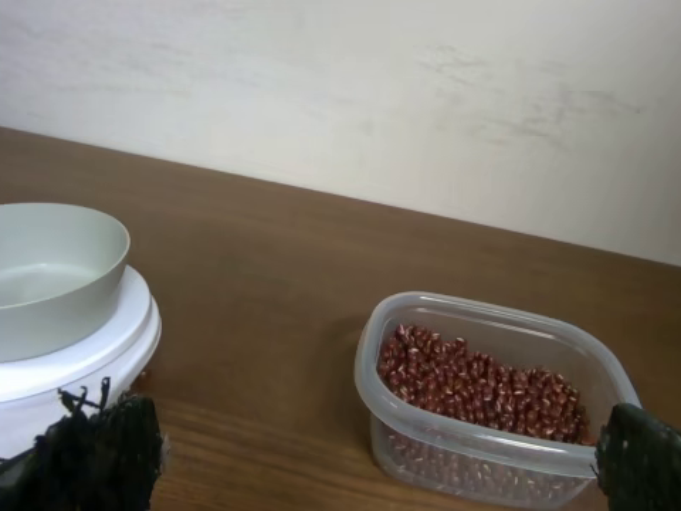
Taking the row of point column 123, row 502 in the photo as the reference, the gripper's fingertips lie above it.
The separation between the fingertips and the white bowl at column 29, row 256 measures 13.0in.
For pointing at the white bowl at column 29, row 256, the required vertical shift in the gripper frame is down.
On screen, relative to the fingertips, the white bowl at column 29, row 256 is higher.
